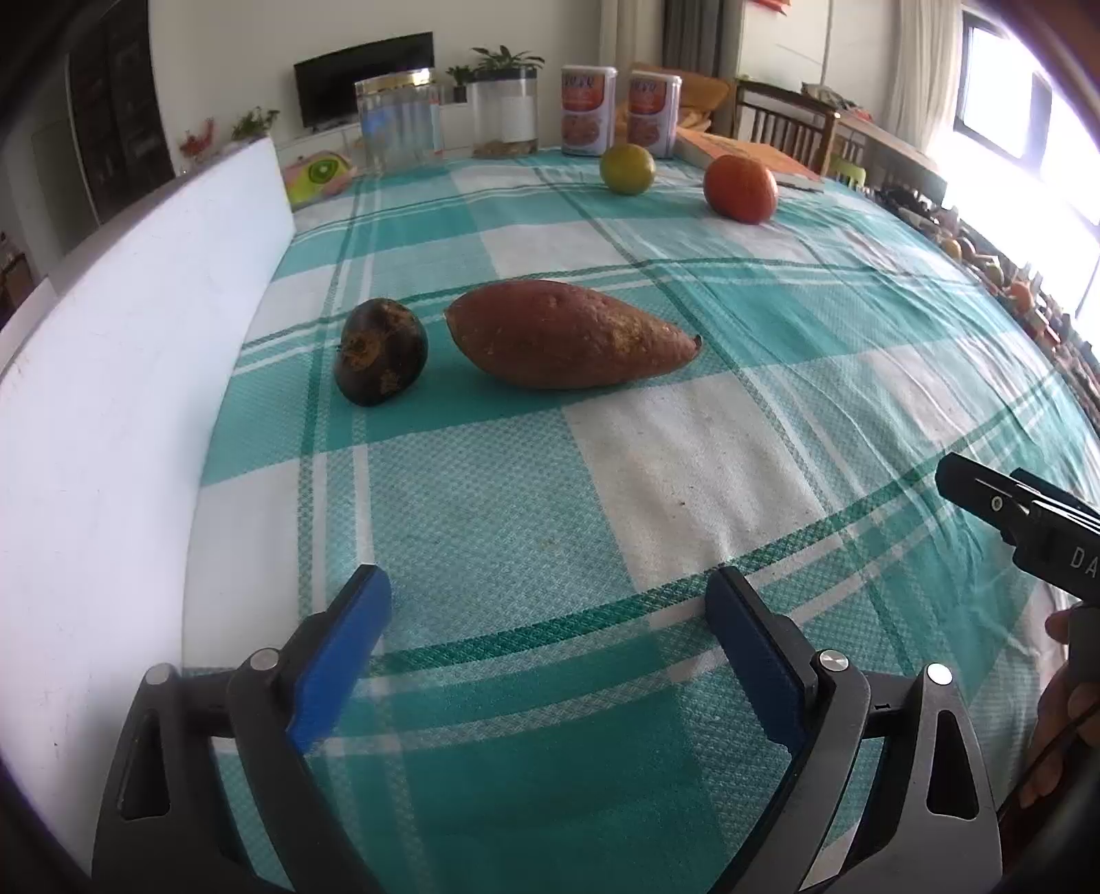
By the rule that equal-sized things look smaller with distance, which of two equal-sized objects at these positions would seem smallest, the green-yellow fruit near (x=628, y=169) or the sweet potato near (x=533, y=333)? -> The green-yellow fruit
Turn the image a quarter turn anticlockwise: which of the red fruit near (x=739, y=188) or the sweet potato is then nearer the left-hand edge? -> The red fruit
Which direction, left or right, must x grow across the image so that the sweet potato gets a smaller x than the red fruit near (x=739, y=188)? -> Right
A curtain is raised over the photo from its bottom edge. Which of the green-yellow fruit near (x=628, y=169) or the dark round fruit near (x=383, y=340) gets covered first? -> The dark round fruit
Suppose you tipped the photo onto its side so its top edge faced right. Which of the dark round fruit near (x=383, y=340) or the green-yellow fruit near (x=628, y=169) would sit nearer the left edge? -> The dark round fruit
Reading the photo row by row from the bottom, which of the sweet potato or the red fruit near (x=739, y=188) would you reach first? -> The sweet potato
